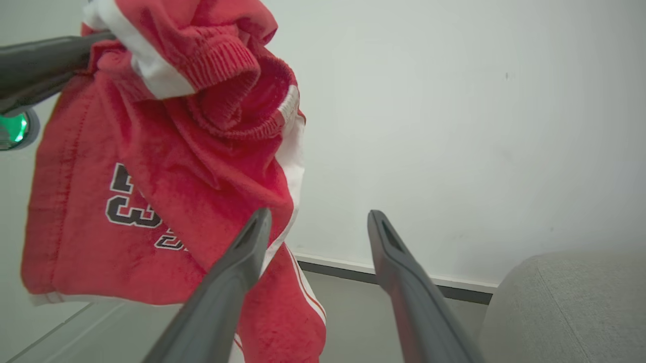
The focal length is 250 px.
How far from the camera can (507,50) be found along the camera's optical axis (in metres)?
0.451

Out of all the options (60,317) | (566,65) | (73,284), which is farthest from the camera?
(60,317)

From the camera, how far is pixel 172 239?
0.503ft

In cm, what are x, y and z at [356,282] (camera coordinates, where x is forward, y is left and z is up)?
(75.9, -10.9, -31.3)

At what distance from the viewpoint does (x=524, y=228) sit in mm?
555

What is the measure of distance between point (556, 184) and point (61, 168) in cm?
74.0

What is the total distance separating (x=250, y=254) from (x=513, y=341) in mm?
414

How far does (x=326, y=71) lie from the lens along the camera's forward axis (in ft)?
1.901

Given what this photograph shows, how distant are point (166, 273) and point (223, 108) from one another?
110mm

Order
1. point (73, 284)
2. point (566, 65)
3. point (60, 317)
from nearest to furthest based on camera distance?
point (73, 284), point (566, 65), point (60, 317)

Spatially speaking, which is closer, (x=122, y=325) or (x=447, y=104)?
(x=447, y=104)

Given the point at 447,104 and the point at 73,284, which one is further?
the point at 447,104

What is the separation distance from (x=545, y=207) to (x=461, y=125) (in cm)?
26.4

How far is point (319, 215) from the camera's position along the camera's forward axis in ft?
2.395

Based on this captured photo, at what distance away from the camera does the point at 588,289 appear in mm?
278

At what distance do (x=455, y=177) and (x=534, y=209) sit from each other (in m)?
0.183

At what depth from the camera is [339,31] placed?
53.9 cm

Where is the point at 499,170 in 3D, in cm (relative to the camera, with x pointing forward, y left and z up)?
(53.1, -39.1, 2.2)

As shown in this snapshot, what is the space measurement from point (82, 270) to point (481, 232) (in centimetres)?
70.3

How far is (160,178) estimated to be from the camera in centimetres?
13.6

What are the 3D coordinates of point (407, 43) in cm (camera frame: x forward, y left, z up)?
(50.5, -17.8, 28.6)

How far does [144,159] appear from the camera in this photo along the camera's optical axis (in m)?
0.129

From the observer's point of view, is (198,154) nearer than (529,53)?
Yes
